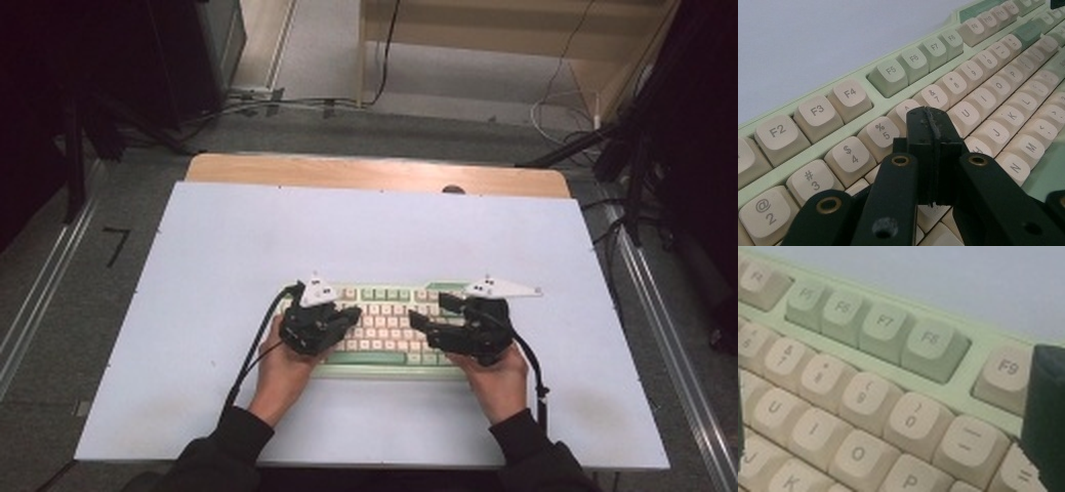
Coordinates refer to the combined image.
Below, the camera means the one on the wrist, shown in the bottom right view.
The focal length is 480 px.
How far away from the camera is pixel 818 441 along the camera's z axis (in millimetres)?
155

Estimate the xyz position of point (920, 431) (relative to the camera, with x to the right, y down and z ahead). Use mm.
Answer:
(5, 19, 149)

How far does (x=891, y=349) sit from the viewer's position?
16.9 centimetres

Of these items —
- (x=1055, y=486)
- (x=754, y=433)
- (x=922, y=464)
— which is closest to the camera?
(x=1055, y=486)

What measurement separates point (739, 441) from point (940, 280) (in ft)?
0.529

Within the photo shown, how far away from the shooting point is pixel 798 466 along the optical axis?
15.3 cm

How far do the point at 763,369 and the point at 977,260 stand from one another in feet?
0.392

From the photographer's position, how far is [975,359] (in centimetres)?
16.7

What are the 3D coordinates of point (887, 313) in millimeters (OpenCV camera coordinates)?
(-6, -20, 173)

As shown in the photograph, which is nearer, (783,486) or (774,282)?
(783,486)

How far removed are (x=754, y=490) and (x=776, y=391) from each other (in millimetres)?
37

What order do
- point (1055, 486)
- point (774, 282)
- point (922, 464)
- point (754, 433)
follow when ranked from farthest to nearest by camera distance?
point (774, 282) > point (754, 433) > point (922, 464) > point (1055, 486)

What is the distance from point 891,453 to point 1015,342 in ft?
0.190

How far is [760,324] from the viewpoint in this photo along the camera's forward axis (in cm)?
18.7

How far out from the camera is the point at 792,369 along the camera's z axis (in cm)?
17.2

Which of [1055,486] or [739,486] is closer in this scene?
[1055,486]

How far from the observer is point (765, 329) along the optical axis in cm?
18.4

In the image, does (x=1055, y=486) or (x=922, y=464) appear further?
(x=922, y=464)

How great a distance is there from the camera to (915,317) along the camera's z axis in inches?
6.83

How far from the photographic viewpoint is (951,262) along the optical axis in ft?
0.794

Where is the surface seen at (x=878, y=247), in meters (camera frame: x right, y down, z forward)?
(-0.013, -0.065, 0.259)

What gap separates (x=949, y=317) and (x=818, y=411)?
5.8 cm
